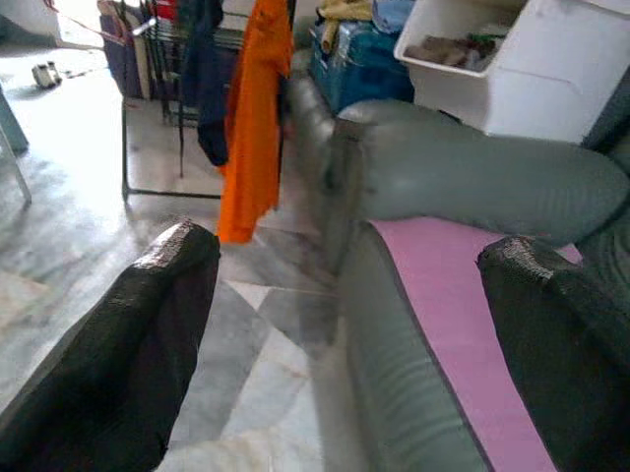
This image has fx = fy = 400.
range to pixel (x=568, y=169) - 85.0 centimeters
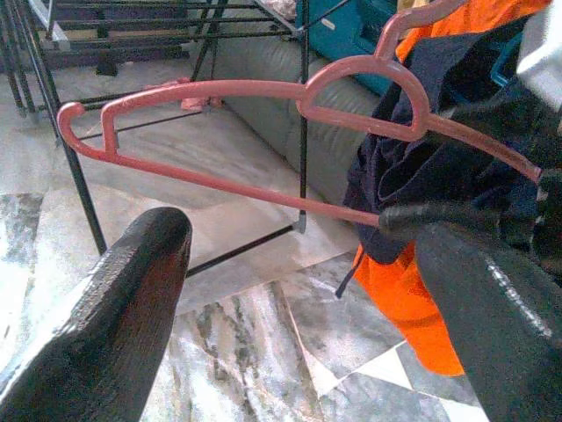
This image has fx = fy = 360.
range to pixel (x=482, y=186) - 38.8 centimeters
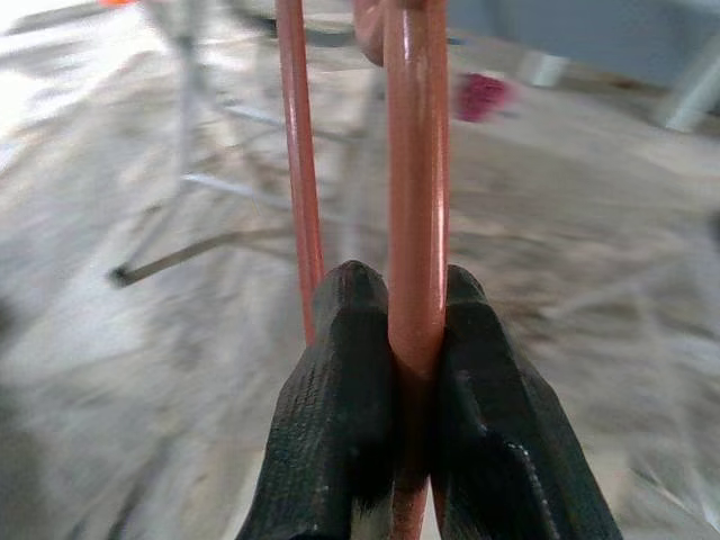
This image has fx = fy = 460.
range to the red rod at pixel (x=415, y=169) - 6.2 centimeters
